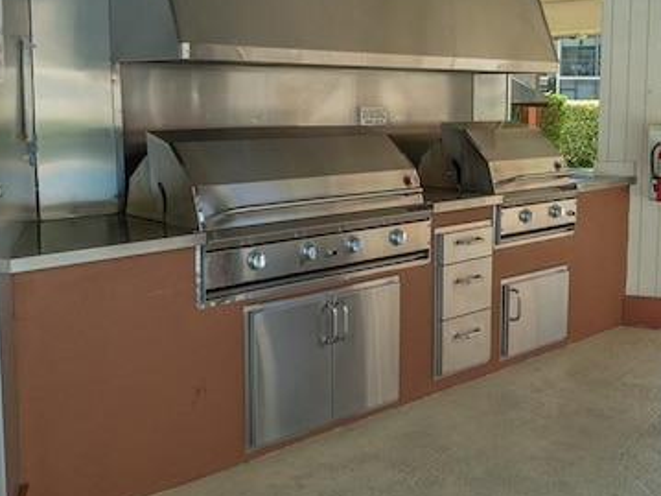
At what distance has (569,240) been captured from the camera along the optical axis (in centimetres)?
457

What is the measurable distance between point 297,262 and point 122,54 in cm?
112

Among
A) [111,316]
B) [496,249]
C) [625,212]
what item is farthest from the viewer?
[625,212]

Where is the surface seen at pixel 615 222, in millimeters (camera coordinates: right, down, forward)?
(1733, -157, 4879)

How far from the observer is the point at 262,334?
316cm

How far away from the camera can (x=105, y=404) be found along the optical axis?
9.17 feet

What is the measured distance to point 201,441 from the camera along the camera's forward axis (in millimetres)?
3079

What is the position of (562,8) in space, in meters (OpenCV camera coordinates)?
(2.65, -2.73, 9.04)

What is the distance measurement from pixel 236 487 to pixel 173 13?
70.1 inches

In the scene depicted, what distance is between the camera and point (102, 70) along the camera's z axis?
338 centimetres

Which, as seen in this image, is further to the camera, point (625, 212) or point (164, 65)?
point (625, 212)

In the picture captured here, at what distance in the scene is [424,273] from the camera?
3766mm

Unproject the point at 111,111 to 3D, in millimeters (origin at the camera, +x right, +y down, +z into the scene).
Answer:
(-926, -578, 3428)

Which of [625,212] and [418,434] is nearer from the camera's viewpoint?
[418,434]

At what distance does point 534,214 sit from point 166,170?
208 cm

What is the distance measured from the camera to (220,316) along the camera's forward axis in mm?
3055

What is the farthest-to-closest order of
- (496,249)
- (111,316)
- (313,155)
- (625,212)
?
1. (625,212)
2. (496,249)
3. (313,155)
4. (111,316)

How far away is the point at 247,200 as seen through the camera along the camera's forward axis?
3.12 meters

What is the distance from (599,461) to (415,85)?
7.72 feet

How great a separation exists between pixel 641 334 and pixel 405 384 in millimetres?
1914

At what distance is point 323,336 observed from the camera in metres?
3.35

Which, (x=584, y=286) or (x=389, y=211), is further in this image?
(x=584, y=286)

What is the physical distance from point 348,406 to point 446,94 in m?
2.14
